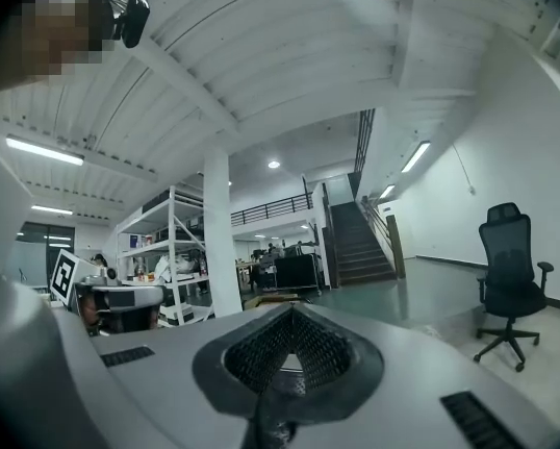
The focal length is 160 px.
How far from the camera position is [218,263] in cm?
167.8

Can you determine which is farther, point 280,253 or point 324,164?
point 324,164

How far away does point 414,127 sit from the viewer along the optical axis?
1879mm

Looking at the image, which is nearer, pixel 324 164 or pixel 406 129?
pixel 406 129

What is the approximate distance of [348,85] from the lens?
1346 mm

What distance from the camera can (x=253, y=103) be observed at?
1.57 meters

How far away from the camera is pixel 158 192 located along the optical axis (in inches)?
104.70

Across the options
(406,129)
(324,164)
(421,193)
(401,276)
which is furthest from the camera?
(324,164)

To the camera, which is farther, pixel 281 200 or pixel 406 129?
pixel 281 200

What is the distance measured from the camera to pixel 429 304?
1226mm

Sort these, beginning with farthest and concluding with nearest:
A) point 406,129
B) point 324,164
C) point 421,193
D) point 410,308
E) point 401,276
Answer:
point 324,164 → point 421,193 → point 401,276 → point 406,129 → point 410,308

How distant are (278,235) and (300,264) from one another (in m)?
5.80

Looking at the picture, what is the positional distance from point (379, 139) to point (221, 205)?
2748 mm

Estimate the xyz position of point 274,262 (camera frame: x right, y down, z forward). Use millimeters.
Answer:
(-120, 753, 3112)

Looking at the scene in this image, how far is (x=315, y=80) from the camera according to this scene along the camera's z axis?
131.4cm

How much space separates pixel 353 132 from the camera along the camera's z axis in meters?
5.66

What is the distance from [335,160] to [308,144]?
1832mm

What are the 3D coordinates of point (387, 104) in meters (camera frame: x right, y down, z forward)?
(1.225, -1.417, 1.331)

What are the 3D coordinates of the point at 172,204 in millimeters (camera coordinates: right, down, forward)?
(-1090, -201, 1438)

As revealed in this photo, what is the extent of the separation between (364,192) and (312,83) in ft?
13.72

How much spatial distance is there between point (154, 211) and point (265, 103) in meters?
1.80

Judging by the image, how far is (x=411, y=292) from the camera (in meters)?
1.73

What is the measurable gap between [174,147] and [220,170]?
928mm
